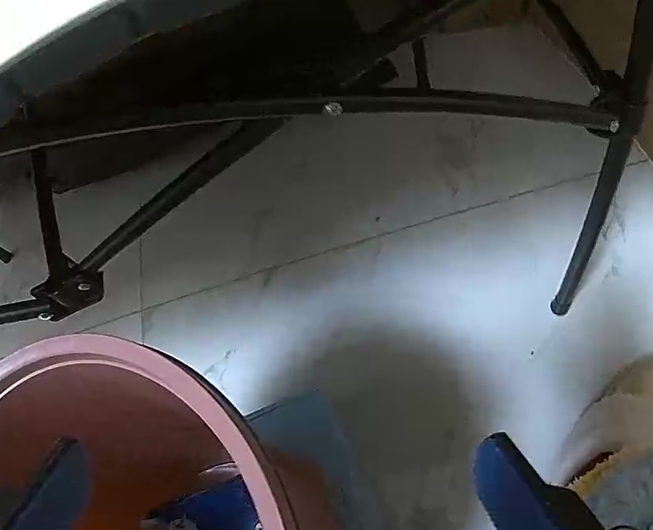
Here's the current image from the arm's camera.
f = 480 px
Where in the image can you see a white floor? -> (441, 245)
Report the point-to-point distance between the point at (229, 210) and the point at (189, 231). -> 6.9 centimetres
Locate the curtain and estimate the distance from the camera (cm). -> There isn't a curtain in this view.
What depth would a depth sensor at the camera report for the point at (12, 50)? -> 8.4 centimetres
